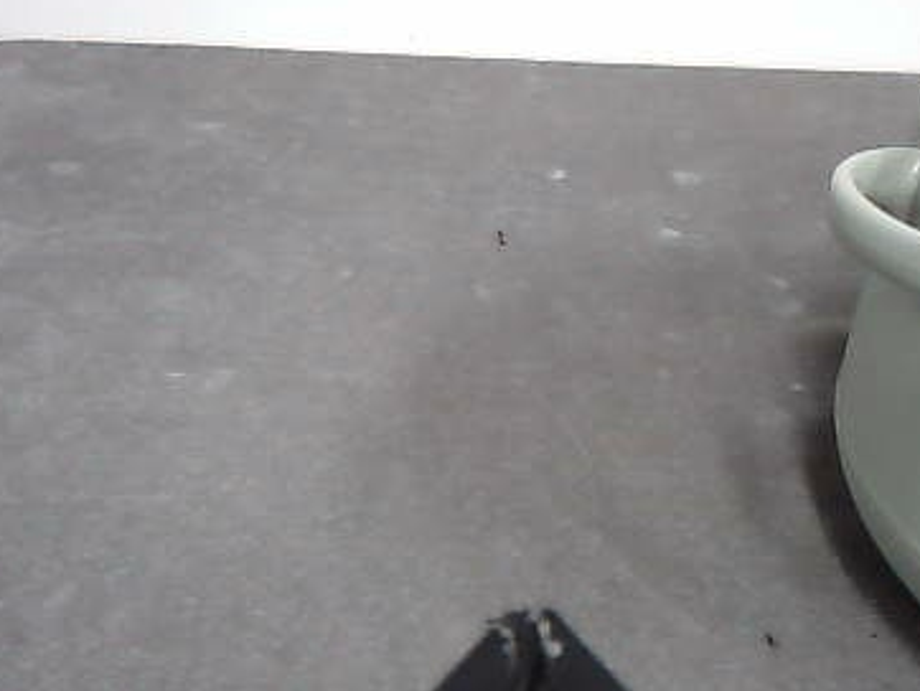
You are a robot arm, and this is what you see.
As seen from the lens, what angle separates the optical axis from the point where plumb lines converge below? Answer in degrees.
61
